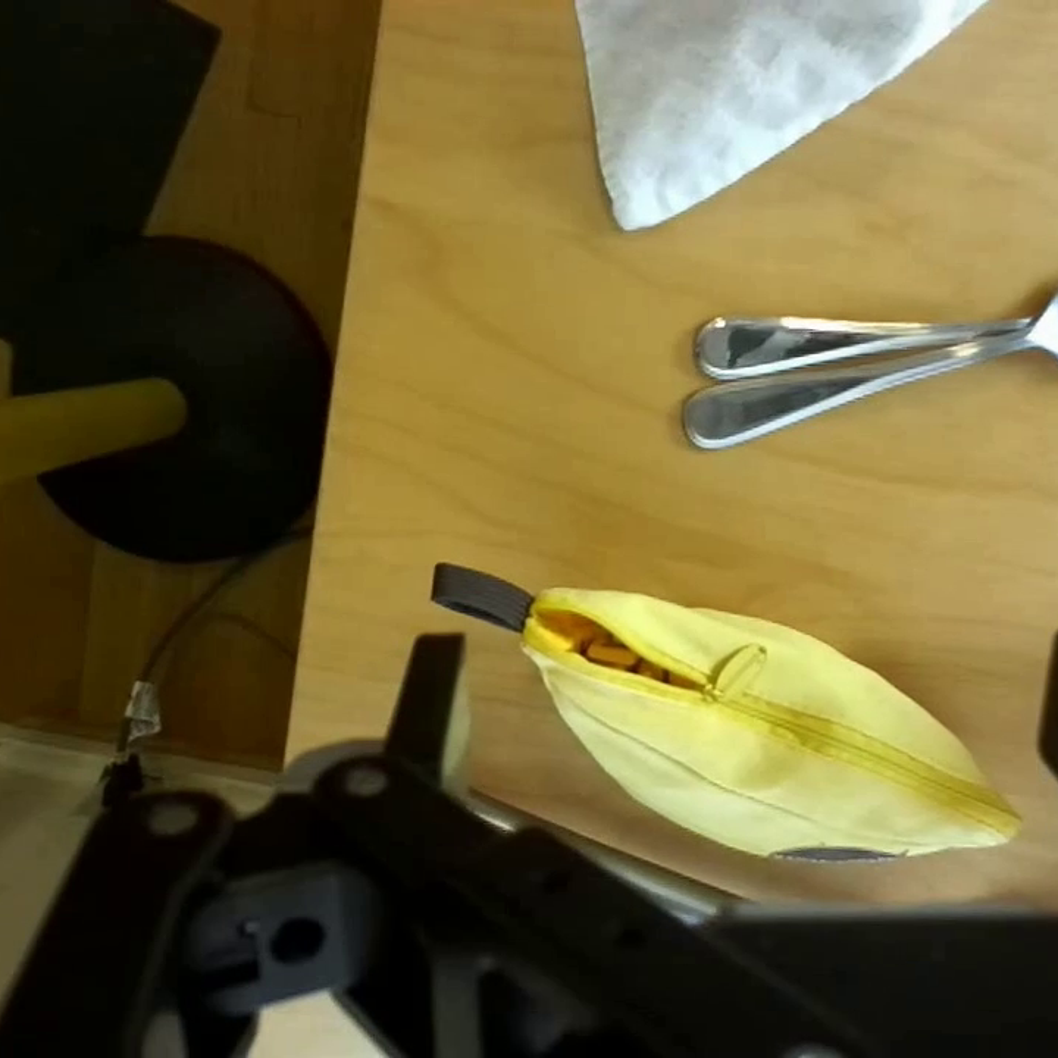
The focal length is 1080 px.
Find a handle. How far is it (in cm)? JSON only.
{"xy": [747, 409], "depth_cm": 42.4}
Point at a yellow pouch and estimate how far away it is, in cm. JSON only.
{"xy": [753, 732], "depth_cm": 39.8}
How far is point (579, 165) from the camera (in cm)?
40.9
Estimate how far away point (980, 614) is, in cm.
43.5
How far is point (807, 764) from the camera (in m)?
0.397
